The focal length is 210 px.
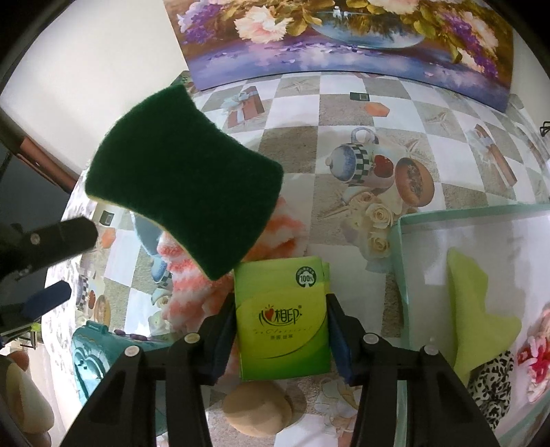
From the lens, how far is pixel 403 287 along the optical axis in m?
0.11

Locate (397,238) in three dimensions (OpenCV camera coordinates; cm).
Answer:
(7.4, -0.3, 11.7)

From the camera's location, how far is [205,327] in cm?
8.5

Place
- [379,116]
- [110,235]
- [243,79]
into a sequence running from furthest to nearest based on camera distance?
[243,79]
[110,235]
[379,116]

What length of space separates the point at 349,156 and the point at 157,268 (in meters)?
0.21

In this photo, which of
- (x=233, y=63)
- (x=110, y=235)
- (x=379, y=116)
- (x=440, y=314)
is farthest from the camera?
(x=233, y=63)

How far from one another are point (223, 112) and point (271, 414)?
339 mm

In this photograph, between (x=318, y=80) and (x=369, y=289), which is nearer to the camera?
(x=369, y=289)

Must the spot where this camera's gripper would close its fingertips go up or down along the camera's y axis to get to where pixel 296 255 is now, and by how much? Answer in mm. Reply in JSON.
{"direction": "up", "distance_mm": 27}

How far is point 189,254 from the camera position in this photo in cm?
10.0

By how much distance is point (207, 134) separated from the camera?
0.296ft

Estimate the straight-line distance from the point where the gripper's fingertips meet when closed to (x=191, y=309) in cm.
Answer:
6.2

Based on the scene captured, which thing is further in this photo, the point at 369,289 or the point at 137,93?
the point at 137,93

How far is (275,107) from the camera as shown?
0.23 metres

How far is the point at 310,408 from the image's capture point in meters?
0.12

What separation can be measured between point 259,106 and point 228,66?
130 mm

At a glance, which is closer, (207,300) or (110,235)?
(207,300)

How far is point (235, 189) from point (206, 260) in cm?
3.8

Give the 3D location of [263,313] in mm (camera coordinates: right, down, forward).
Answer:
(-7, 34, 98)

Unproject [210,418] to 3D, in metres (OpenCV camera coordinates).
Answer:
(-0.058, 0.150, 0.126)

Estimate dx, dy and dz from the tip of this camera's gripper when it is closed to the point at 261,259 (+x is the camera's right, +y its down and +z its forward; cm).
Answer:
(-1.2, -2.6, 0.2)

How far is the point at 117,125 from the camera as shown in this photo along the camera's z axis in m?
0.07

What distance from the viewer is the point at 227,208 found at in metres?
0.10

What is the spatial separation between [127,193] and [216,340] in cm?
7.9

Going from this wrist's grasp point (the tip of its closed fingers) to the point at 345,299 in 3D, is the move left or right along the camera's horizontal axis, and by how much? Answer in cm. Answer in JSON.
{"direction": "right", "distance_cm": 4.6}

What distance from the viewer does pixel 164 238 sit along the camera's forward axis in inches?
5.15

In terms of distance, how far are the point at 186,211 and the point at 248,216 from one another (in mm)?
31
